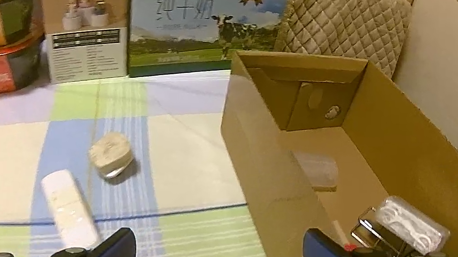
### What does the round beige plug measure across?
5.0 centimeters.

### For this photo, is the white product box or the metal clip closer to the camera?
The metal clip.

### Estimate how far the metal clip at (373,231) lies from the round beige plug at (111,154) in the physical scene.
31.3 centimeters.

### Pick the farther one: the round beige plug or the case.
The round beige plug.

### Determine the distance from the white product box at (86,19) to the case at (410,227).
50.9 centimeters.

